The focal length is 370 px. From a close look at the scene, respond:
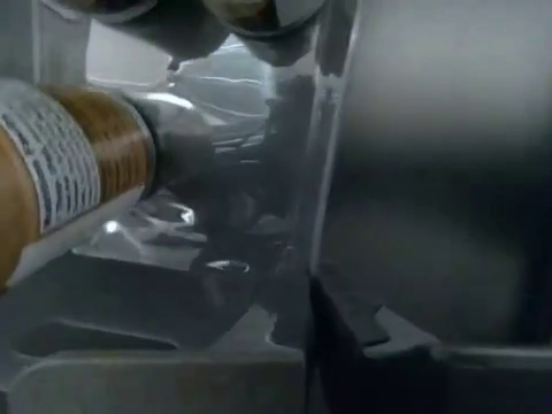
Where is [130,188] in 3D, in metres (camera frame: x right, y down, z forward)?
(-0.057, -0.007, 0.145)

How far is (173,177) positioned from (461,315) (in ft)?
0.506

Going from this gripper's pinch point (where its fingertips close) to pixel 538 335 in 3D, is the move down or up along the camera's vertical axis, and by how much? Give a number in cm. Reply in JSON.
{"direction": "down", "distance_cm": 4.3}

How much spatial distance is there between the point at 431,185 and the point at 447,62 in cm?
5.2

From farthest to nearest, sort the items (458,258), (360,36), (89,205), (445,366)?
(458,258) → (360,36) → (89,205) → (445,366)

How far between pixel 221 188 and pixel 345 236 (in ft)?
0.205

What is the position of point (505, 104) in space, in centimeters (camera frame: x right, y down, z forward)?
(9.6, -4.3, 15.6)

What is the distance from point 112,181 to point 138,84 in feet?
0.184

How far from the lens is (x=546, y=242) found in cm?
17.0

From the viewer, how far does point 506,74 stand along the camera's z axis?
153 mm

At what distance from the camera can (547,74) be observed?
0.152 meters

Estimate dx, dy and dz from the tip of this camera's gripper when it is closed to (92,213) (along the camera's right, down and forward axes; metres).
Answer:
(-0.069, -0.017, 0.012)

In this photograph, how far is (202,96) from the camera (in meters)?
0.162

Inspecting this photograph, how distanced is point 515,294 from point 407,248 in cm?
5.6

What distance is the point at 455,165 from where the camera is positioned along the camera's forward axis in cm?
16.5

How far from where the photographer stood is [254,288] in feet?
0.578

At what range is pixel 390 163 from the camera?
167mm

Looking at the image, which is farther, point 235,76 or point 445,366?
point 235,76

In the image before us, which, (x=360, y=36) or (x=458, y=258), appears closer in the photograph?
(x=360, y=36)

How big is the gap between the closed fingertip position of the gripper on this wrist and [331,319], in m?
0.036

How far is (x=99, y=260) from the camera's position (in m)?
0.183

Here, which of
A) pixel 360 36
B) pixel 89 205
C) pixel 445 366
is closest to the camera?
pixel 445 366

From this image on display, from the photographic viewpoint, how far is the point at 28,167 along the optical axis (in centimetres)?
9.2

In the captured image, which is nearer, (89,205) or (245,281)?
(89,205)

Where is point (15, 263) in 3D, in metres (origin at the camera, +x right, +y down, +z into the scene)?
(-0.066, 0.014, 0.092)

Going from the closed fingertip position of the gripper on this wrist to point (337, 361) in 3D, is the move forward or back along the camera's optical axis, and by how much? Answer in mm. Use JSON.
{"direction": "back", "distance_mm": 38}
